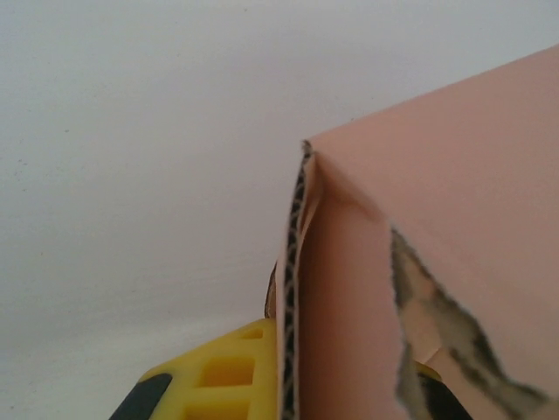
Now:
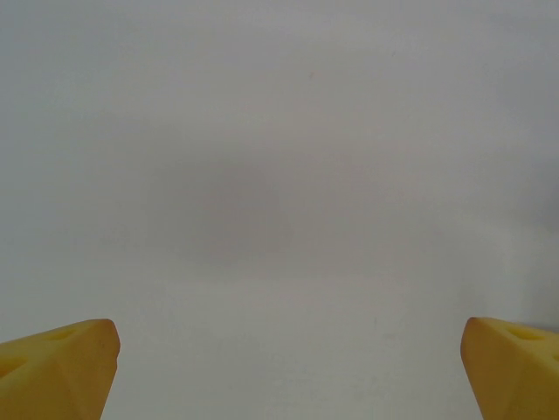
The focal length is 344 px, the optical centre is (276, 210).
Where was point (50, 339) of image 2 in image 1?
on the gripper
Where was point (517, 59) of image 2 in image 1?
[205, 36]
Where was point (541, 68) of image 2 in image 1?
[240, 45]
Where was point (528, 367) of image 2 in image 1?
on the gripper
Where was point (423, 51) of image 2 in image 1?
[44, 36]
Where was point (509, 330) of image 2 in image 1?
on the gripper
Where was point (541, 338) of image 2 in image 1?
on the gripper
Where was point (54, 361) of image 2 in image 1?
on the gripper
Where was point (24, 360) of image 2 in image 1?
on the gripper
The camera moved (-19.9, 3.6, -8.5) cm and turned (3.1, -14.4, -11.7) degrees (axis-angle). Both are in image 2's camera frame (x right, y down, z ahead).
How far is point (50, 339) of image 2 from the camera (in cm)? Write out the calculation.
In image 1: it moves with the camera, so can't triangulate
Depth by eye ≈ 8.0 cm
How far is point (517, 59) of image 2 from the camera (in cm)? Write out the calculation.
In image 1: (205, 36)
Lens distortion: small
Without the rotation = (205, 36) rotated by (-3.1, 14.4, 11.7) degrees = (326, 58)
Disparity in x = 326 − 517 = -191 px
Pixels from centre = 326 − 276 = 50 px
Depth = (focal length × move right − pixels from centre × move ahead) ÷ disparity = (344 × (-19.9) − 50 × (-8.5)) ÷ (-191) = (-6845.6 − (-425)) ÷ (-191) = -6420.6 ÷ (-191) = 33.6 cm
